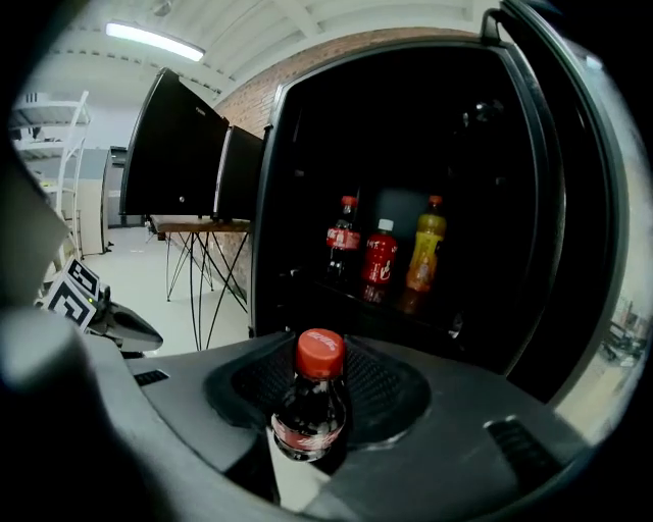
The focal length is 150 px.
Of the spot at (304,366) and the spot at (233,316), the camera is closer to the spot at (304,366).
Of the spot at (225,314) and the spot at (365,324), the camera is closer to the spot at (365,324).
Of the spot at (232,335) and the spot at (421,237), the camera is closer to the spot at (421,237).
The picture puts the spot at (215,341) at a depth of 808 millimeters.
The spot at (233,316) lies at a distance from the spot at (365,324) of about 1242 millimeters.
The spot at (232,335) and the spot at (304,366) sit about 1131 millimeters from each other.
